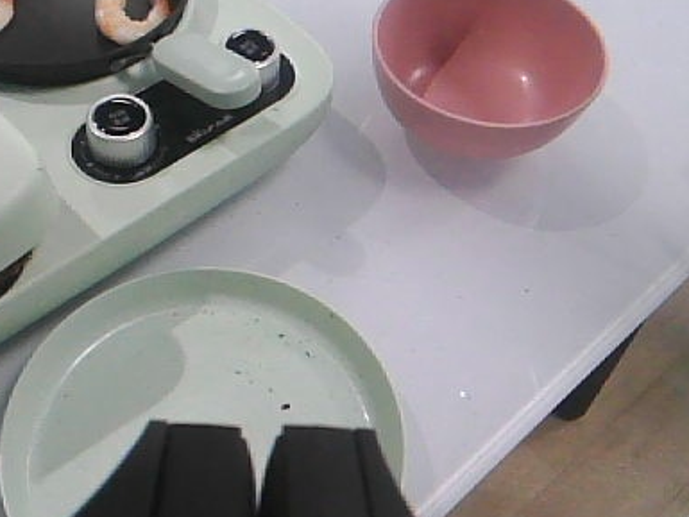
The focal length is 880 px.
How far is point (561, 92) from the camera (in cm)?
53.2
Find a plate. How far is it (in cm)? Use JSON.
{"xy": [235, 347], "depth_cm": 44.8}
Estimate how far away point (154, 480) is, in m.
0.100
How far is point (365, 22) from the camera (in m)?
0.603
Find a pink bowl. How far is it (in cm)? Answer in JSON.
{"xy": [489, 61], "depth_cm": 56.4}
